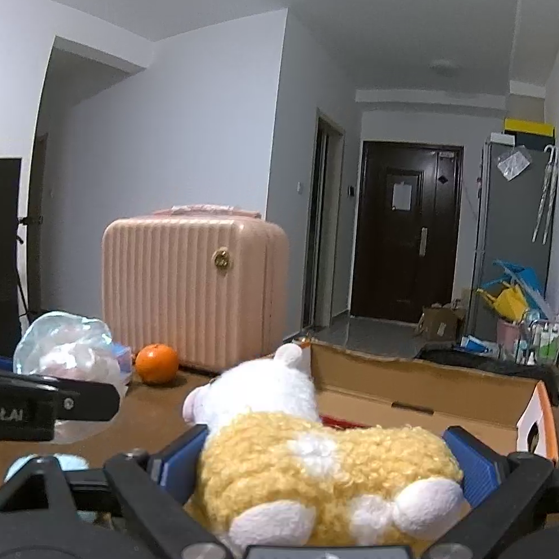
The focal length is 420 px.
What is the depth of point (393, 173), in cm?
454.7
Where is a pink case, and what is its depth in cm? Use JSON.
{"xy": [191, 278], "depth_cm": 58.6}
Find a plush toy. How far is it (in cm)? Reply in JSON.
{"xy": [282, 479], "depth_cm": 10.0}
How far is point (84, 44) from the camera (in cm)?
218.1
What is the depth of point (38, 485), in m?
0.073
